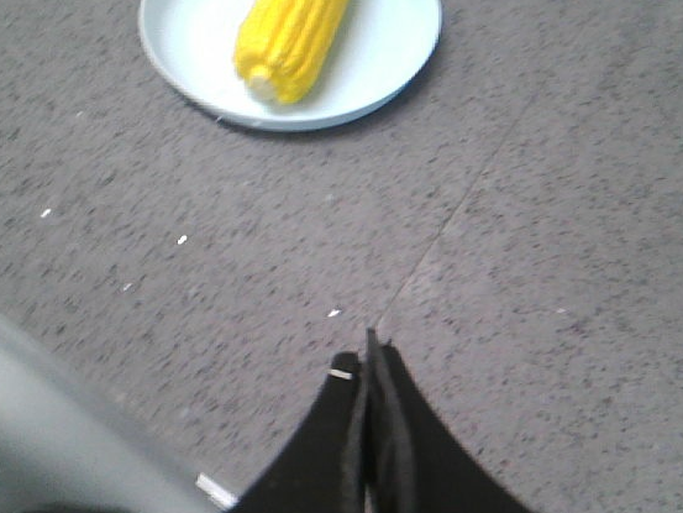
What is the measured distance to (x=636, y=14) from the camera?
0.413 m

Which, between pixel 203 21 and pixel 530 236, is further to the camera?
pixel 203 21

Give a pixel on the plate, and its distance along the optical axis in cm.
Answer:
[394,41], 38.9 cm

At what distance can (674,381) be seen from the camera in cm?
28.8

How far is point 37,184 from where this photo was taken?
332 millimetres

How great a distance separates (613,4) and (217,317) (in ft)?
1.131

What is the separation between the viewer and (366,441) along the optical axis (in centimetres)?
8.9

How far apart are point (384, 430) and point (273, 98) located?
291mm

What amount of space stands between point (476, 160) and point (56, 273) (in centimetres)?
23.1

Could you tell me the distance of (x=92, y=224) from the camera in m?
0.321

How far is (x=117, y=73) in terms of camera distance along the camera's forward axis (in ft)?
1.224

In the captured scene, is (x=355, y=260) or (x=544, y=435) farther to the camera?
(x=355, y=260)

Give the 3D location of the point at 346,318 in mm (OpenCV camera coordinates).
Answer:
(2, 30, 299)

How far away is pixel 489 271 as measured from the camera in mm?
314

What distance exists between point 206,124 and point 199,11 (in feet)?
0.309

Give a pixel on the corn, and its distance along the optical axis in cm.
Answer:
(297, 21), 33.4 cm

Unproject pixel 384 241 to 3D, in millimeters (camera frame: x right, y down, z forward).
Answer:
(23, -8, 321)

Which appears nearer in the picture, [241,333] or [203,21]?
[241,333]

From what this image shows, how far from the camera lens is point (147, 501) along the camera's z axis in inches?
10.13
